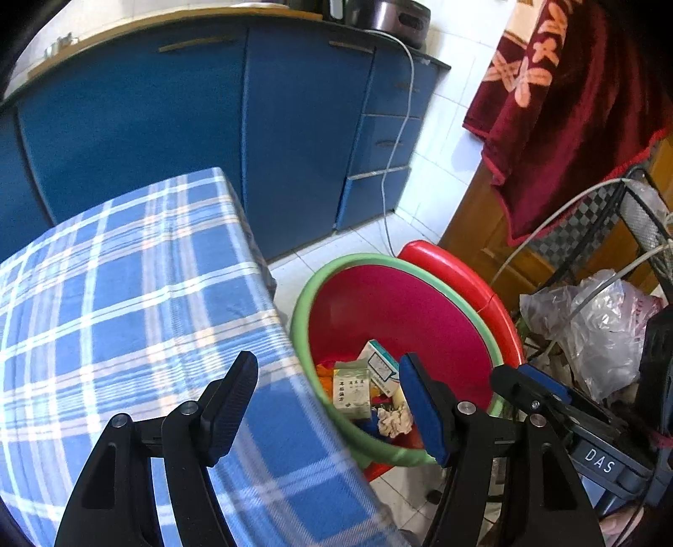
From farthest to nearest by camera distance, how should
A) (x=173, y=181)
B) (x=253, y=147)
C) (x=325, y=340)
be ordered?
(x=253, y=147), (x=325, y=340), (x=173, y=181)

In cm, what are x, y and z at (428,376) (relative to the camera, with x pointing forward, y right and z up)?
(9.3, 3.8, -3.5)

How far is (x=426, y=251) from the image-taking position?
0.371 m

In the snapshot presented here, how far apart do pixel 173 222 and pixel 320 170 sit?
24.24 inches

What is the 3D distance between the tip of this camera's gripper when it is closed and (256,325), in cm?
6.5

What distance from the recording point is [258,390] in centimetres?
14.4

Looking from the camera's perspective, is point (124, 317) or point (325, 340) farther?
point (325, 340)

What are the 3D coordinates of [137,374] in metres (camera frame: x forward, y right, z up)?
(0.131, -0.129, -0.058)

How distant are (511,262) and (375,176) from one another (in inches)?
24.46

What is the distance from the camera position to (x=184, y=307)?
16.8 cm

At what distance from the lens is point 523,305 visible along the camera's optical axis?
0.380 m

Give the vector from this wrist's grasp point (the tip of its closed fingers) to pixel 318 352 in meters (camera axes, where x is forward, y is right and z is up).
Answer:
(0.285, -0.020, -0.071)

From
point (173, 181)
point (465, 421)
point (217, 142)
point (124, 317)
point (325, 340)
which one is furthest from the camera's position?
point (217, 142)

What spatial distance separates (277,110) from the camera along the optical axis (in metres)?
0.495

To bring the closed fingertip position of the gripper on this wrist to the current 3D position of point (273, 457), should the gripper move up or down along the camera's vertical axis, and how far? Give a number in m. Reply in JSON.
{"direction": "down", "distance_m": 0.061}

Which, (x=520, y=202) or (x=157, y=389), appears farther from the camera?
(x=520, y=202)

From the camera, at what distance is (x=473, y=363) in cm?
29.5

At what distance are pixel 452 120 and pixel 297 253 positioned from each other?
0.828m

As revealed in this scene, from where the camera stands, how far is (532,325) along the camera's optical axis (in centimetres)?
34.9

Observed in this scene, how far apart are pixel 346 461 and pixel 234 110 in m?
0.602

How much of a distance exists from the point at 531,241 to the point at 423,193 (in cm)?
54.0

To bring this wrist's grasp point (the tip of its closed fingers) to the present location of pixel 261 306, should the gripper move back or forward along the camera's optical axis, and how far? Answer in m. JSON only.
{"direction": "forward", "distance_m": 0.049}

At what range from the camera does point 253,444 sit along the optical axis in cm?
12.4

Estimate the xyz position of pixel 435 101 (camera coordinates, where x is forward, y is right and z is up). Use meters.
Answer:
(0.785, 0.423, 0.751)

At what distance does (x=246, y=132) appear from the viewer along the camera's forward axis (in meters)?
0.490

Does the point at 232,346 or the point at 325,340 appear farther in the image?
the point at 325,340

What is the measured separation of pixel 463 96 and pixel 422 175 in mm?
423
